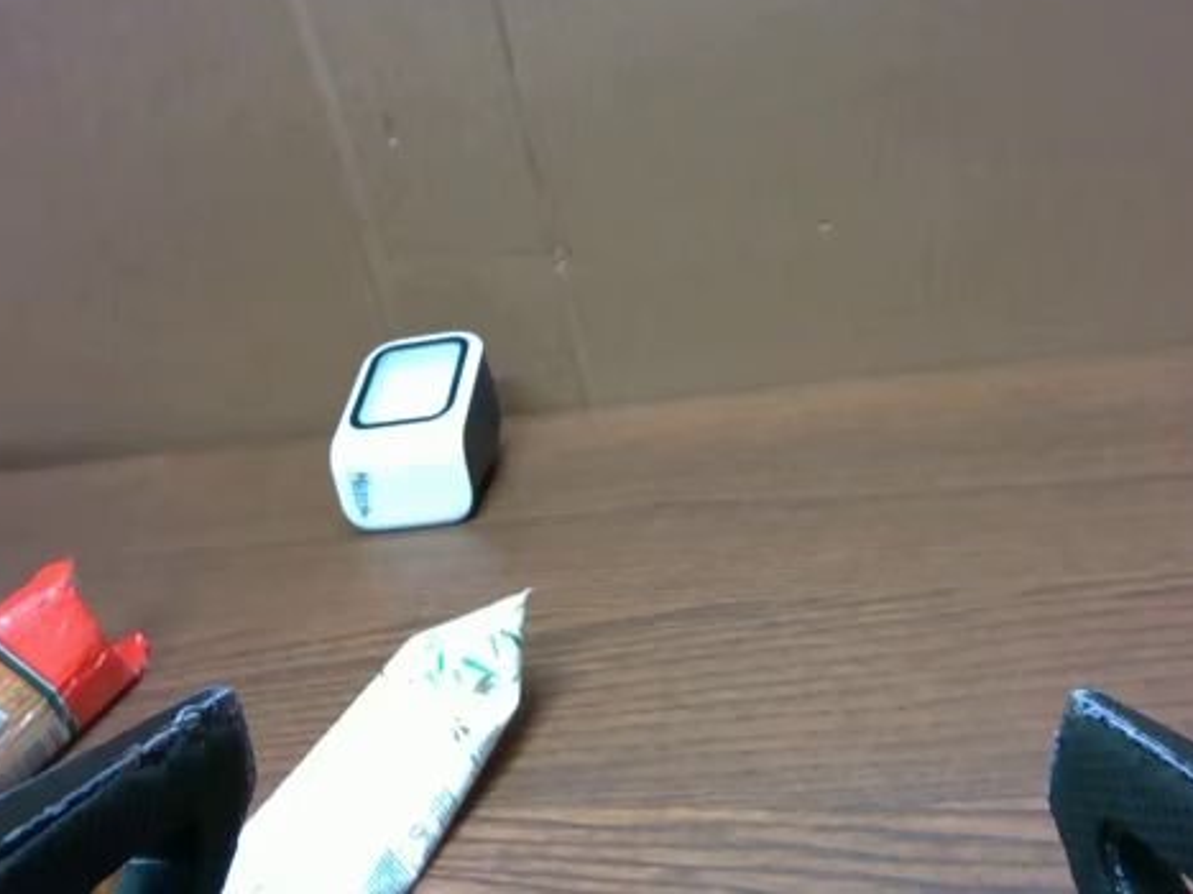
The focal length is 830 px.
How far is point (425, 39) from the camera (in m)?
0.555
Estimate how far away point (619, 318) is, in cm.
62.4
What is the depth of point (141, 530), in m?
0.605
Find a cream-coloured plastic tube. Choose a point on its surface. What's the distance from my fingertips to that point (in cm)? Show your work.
Where the fingertips would meet: pixel (645, 735), depth ≈ 9.5 cm
Cream-coloured plastic tube: pixel (343, 833), depth ≈ 27.9 cm
Ahead = object depth - fingertip depth = 27.9 - 9.5 = 18.4 cm
Right of the fingertips ≈ -10.3 cm
Down from the fingertips ≈ 10.2 cm
Straight-line distance = √(ahead² + right² + down²) = √(18.4² + (-10.3)² + 10.2²) = 23.4 cm
